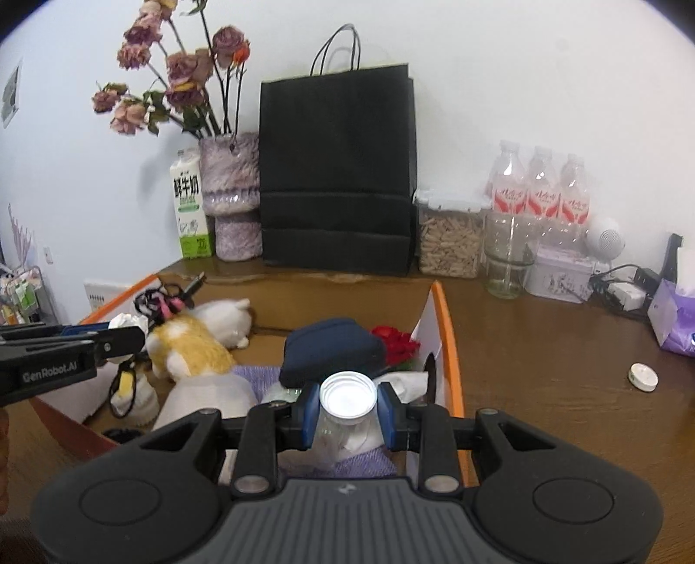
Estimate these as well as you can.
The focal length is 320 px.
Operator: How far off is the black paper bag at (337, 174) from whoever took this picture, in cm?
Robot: 45.9 centimetres
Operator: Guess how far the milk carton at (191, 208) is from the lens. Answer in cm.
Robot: 57.4 centimetres
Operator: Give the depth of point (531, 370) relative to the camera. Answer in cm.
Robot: 28.4 centimetres
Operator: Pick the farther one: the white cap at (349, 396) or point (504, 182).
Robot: Point (504, 182)
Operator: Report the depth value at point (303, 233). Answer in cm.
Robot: 51.5 centimetres
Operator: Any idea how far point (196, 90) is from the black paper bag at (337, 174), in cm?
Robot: 27.0 centimetres
